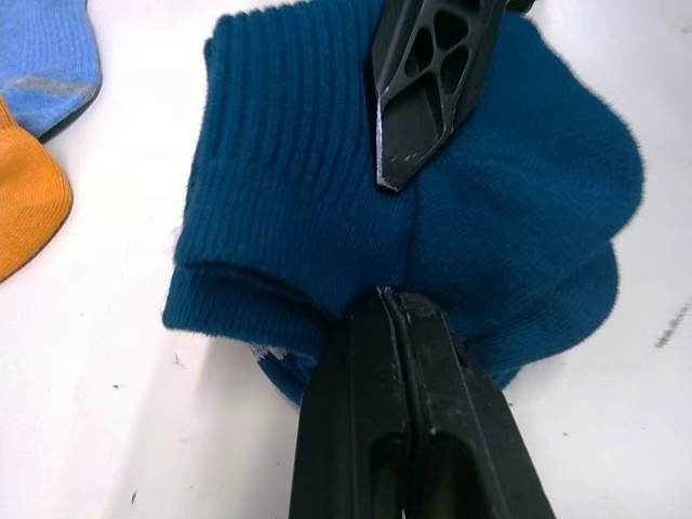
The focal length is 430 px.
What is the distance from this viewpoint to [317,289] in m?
0.08

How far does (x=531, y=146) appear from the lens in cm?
8.9

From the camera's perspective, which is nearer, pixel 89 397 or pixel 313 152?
pixel 313 152

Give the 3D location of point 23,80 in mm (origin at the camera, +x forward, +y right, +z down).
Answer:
(195, -149, -82)

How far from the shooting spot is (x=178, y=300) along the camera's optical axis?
0.07m

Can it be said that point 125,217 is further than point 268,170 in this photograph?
Yes

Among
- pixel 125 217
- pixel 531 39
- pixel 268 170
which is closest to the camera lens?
pixel 268 170

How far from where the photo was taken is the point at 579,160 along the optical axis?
3.36 inches

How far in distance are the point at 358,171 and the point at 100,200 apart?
0.12 m

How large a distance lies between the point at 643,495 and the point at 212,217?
0.10 meters

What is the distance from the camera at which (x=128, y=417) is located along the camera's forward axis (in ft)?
0.36

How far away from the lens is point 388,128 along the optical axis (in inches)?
3.54

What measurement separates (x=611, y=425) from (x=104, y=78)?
0.793ft

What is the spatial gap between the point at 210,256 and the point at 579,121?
78 millimetres

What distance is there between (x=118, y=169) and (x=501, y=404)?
0.16 meters

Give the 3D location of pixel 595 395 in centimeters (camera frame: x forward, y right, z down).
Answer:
(9.8, 5.7, 3.2)

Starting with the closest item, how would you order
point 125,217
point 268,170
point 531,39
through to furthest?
point 268,170
point 531,39
point 125,217

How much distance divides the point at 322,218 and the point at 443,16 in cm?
5.0

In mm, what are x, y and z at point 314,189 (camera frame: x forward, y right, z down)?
(82, -6, -13)

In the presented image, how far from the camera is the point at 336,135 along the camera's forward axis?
0.277 ft

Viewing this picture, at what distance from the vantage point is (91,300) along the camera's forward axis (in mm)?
132

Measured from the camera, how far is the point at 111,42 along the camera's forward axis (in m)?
0.22

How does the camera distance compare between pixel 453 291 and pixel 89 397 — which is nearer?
pixel 453 291
